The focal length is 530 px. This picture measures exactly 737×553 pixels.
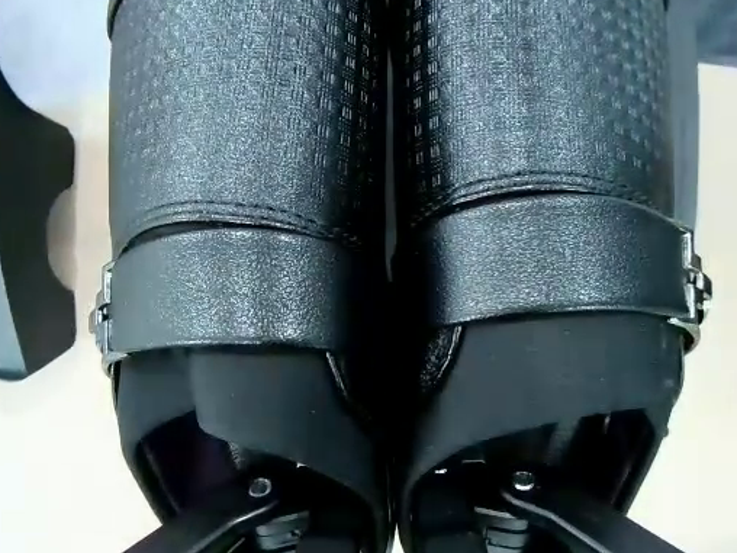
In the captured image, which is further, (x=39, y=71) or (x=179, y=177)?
(x=39, y=71)

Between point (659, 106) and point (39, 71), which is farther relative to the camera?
point (39, 71)

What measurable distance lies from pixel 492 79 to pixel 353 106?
0.095 feet

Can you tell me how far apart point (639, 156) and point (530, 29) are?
0.034m

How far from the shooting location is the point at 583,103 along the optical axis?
93mm

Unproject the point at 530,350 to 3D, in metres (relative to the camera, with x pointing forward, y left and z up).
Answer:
(0.092, -0.029, -0.014)

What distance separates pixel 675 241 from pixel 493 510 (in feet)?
0.221

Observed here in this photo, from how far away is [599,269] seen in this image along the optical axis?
0.296 ft

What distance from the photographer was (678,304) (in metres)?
0.096

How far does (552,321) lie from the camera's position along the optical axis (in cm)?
9.2

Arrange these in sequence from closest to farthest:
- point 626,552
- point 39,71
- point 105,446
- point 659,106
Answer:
point 626,552 < point 659,106 < point 105,446 < point 39,71

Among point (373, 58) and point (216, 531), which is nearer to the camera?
point (216, 531)

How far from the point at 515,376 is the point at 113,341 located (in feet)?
0.258

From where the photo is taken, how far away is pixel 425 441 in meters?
0.098

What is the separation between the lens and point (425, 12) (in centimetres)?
10.3

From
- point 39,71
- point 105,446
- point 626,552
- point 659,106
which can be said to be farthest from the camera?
point 39,71

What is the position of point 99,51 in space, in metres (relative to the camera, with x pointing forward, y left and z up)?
(1.194, 0.729, 0.593)

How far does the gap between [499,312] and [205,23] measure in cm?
8.2

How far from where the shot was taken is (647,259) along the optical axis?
0.304 ft

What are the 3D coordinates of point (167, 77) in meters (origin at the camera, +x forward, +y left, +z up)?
(0.098, 0.042, 0.040)

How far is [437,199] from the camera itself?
103 millimetres

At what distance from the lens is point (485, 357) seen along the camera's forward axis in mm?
94

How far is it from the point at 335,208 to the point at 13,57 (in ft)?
5.552
